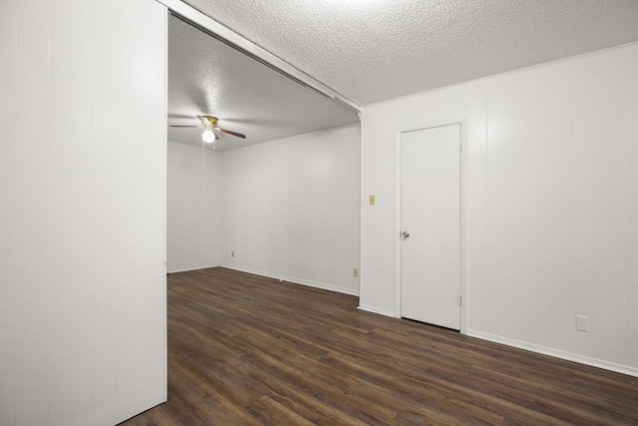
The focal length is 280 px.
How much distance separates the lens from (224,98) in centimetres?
346

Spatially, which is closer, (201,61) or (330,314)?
(201,61)

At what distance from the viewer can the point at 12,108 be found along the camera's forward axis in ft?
4.22

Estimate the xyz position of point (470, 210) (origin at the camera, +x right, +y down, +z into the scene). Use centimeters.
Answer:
(156, -3, 293)

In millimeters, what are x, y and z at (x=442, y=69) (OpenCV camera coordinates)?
(1177, -1372, 2713)

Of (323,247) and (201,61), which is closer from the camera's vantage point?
(201,61)

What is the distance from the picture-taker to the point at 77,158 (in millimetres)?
1460

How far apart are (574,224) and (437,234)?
1.14 metres

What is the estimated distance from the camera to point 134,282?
166cm

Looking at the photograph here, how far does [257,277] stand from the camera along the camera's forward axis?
213 inches

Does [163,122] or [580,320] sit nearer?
[163,122]

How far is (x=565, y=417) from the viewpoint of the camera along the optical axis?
1.70m

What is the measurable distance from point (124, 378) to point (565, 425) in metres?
2.55

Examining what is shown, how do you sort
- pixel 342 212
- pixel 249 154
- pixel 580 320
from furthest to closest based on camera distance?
1. pixel 249 154
2. pixel 342 212
3. pixel 580 320

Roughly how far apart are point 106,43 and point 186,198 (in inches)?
185

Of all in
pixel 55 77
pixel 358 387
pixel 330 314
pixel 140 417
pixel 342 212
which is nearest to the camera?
pixel 55 77

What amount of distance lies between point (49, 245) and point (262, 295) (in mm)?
3036

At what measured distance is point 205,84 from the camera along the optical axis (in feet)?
10.1

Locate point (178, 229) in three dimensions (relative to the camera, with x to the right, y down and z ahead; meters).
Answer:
(-2.86, 0.35, 5.80)

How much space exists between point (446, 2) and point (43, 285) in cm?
279

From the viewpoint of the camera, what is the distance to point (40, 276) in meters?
1.36

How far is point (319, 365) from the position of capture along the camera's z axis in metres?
2.26

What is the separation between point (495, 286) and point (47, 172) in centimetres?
349
